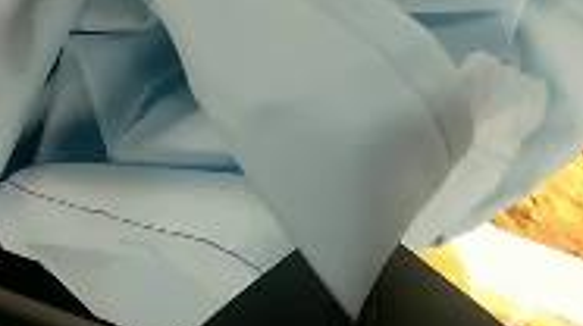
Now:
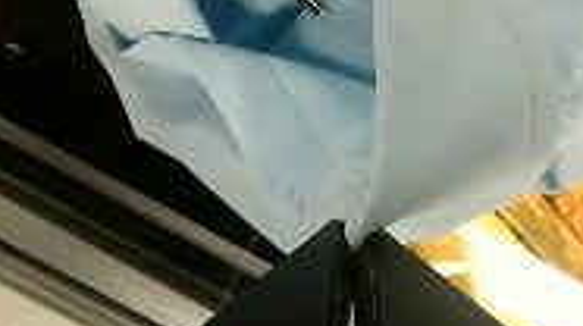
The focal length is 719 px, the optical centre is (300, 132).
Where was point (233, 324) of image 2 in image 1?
on the gripper
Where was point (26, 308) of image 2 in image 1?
out of view
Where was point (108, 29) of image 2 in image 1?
out of view
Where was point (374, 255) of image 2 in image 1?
on the gripper
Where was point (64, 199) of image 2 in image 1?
out of view
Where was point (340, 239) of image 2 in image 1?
on the gripper
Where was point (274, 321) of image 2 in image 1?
on the gripper
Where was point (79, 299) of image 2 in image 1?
out of view
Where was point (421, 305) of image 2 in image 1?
on the gripper
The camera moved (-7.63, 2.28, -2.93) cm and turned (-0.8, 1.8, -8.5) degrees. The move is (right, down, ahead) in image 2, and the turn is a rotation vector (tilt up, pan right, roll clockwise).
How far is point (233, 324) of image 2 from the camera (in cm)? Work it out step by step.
Match in image 1: it moves with the camera, so can't triangulate
Depth by eye ~ 11.1 cm
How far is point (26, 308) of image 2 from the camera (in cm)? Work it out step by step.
Match in image 1: out of view, so can't triangulate
Depth by eye ~ 44.0 cm
